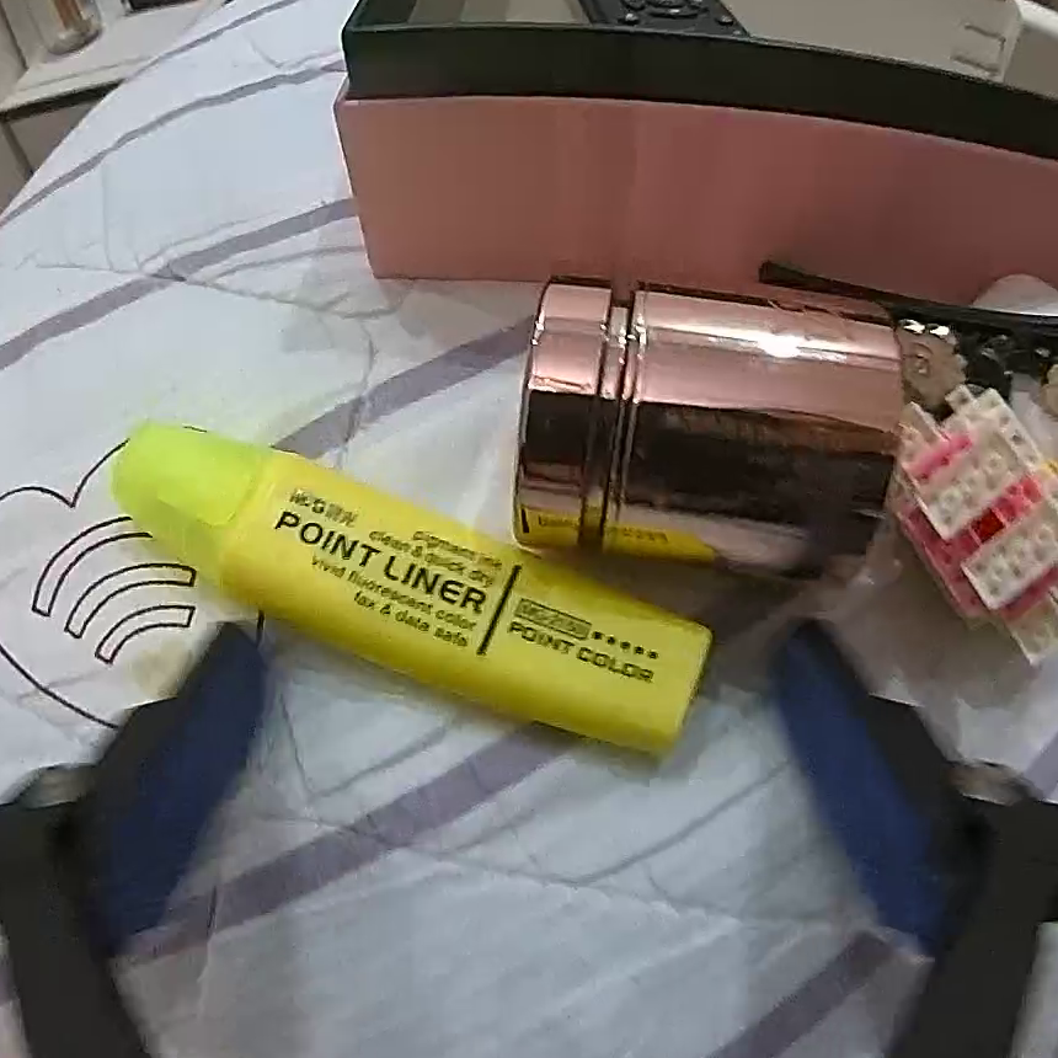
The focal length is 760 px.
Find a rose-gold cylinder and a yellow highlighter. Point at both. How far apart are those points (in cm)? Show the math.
Rose-gold cylinder: at (726, 429), depth ≈ 9.4 cm
Yellow highlighter: at (397, 584), depth ≈ 10.8 cm
Difference across the image ≈ 4.9 cm
Depth difference = 10.8 − 9.4 = 1.4 cm
Straight-line distance = √(difference across the image² + depth difference²) = √(4.9² + 1.4²) = 5.1 cm
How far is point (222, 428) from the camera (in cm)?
13.9
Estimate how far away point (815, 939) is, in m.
0.09
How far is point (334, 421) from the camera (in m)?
0.14
